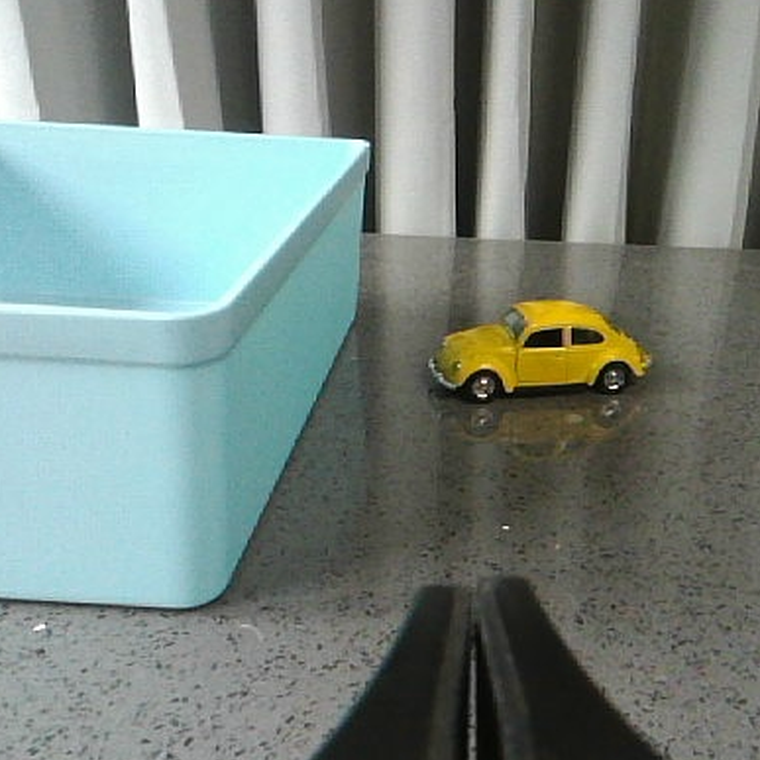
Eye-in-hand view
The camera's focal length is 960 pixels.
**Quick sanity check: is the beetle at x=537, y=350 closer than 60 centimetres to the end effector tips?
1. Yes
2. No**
1

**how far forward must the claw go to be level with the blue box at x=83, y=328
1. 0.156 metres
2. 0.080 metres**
1

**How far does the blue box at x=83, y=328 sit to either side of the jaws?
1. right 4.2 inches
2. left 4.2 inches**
2

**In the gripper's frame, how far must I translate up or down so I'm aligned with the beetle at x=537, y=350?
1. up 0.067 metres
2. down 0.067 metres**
2

